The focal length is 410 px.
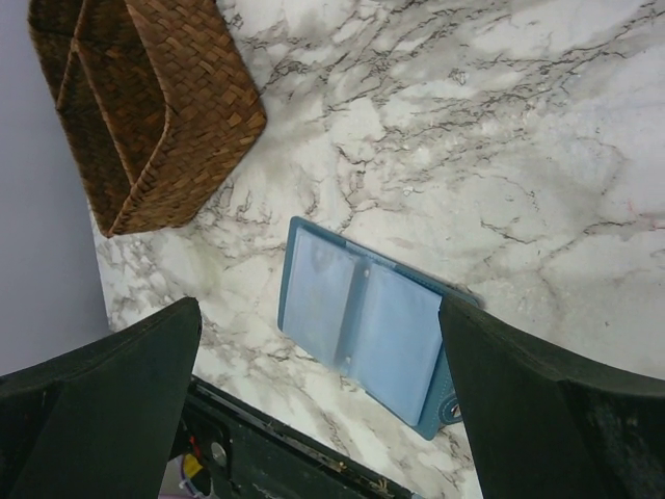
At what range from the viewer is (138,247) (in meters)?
0.53

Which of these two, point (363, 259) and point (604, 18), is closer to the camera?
point (604, 18)

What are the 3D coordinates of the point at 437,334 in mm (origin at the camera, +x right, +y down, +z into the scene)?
(60, 48, 240)

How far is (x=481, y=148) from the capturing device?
0.706 ft

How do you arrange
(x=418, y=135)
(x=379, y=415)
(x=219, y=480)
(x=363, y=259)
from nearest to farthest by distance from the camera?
(x=418, y=135), (x=363, y=259), (x=379, y=415), (x=219, y=480)

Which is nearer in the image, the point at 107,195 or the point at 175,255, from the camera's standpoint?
the point at 107,195

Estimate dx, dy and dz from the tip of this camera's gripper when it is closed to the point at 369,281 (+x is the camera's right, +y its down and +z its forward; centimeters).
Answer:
(2.9, 0.0, 12.2)

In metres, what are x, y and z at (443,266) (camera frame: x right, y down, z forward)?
(0.064, 0.009, 0.244)

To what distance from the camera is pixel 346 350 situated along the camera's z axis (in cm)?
29.5

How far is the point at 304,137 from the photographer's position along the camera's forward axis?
0.30 metres

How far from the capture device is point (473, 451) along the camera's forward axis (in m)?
0.11

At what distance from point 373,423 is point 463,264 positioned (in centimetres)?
14.9

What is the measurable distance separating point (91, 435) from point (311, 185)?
240 millimetres

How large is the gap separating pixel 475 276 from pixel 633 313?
0.07m

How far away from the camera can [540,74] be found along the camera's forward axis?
0.19m

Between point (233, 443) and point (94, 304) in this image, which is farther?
point (94, 304)

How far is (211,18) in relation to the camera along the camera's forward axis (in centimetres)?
32.2

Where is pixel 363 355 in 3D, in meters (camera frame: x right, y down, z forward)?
(0.020, 0.072, 0.287)

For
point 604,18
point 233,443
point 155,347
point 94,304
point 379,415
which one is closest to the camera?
point 155,347

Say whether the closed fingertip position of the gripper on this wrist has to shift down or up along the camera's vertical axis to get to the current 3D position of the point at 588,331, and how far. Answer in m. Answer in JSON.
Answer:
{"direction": "down", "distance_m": 0.019}

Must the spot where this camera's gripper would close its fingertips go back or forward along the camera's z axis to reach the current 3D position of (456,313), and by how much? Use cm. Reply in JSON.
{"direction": "back", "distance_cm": 2.2}

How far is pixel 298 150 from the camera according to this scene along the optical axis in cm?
30.5

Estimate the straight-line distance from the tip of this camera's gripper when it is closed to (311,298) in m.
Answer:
0.16

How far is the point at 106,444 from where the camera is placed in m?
0.09

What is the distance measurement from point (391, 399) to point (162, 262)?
0.34 metres

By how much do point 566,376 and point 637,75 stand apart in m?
0.16

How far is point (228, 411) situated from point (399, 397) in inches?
10.41
